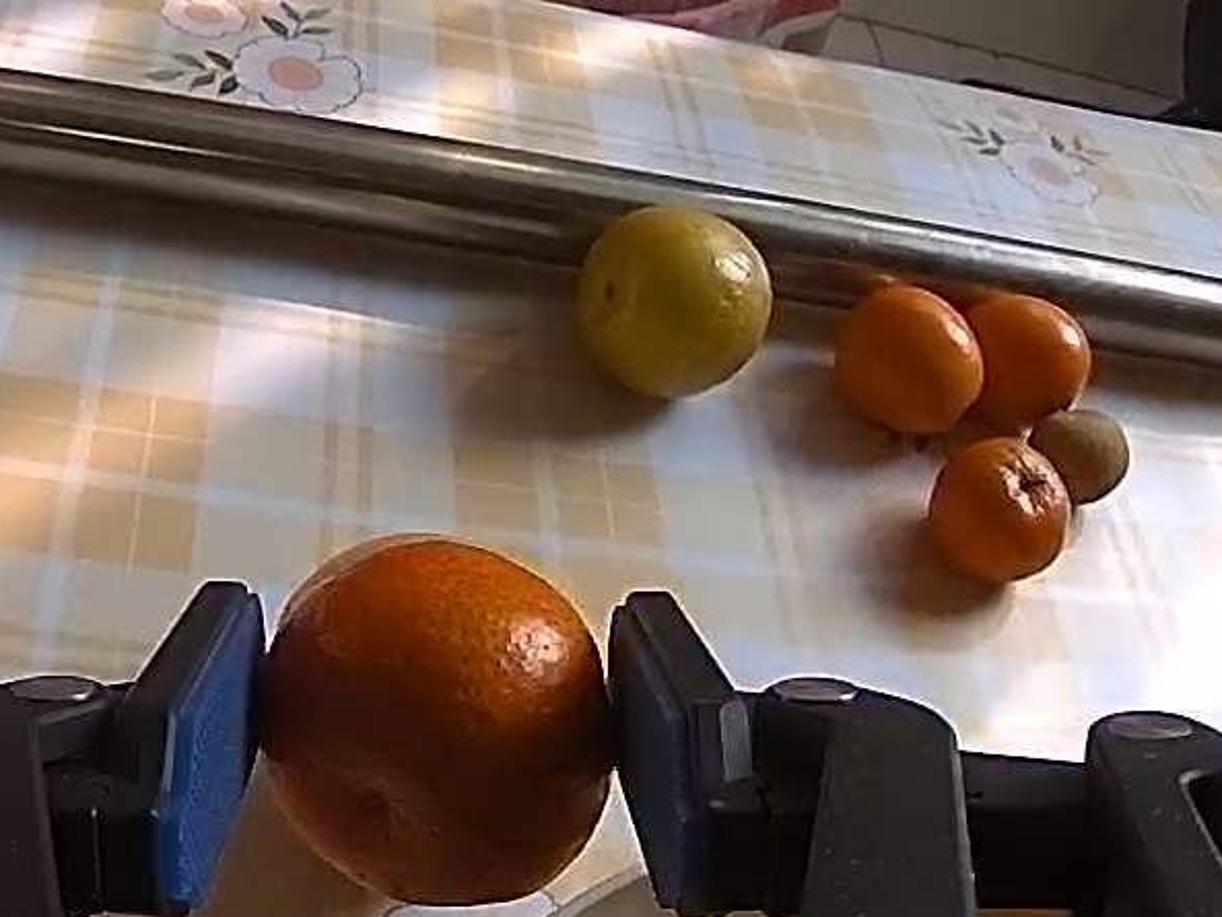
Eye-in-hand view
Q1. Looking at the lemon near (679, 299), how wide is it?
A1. That'd be about 4.7 cm.

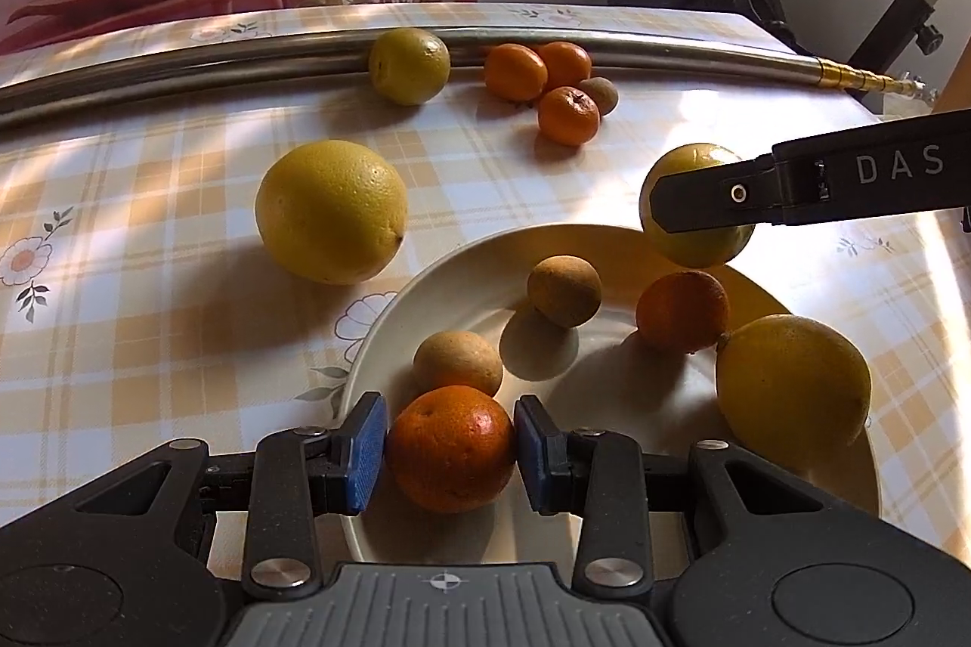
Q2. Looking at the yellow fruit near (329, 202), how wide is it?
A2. That'd be about 5.7 cm.

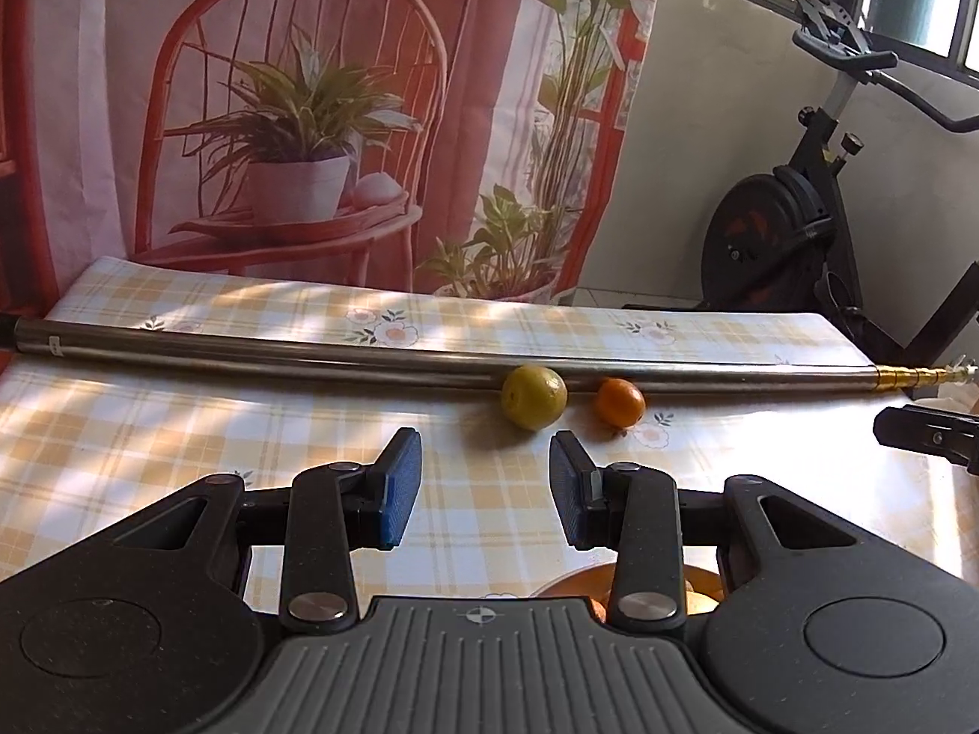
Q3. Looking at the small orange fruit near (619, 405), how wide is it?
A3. That'd be about 3.9 cm.

